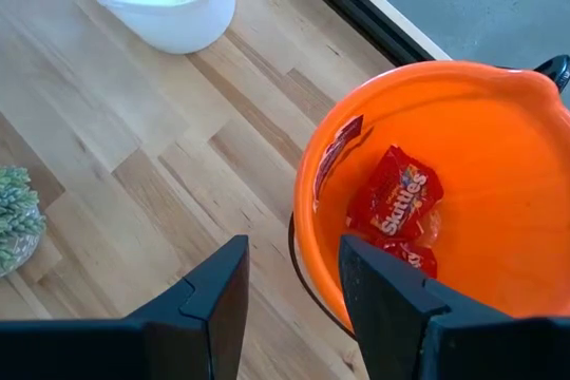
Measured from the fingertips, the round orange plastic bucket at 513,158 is 19 centimeters away.
